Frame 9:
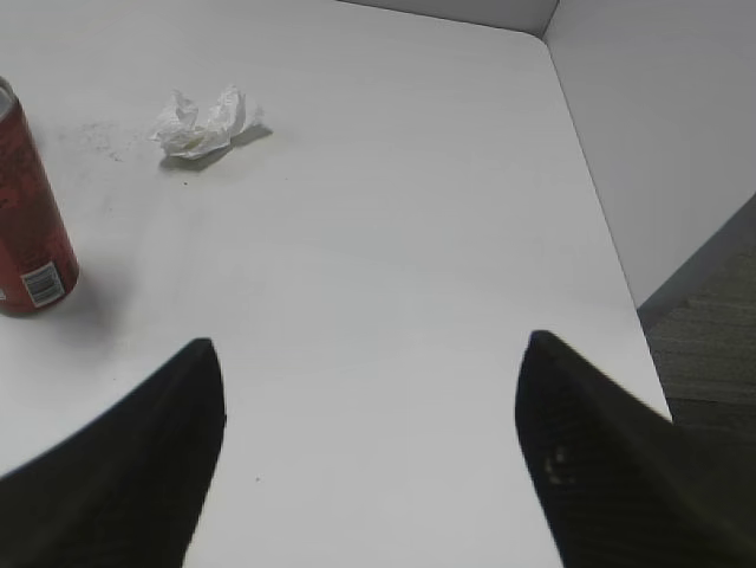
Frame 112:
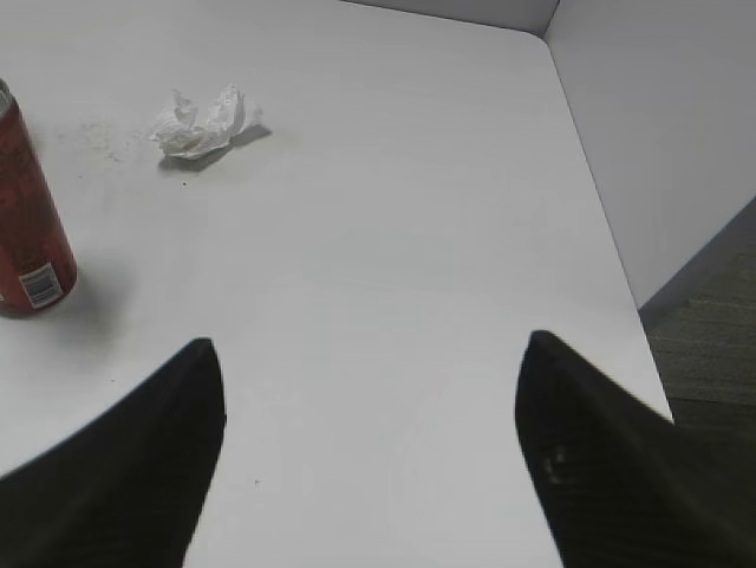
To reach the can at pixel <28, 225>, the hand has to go left.
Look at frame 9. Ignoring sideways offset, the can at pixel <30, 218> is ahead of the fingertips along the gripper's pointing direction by 20 cm.
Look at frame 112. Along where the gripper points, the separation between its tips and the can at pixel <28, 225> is 20 cm.
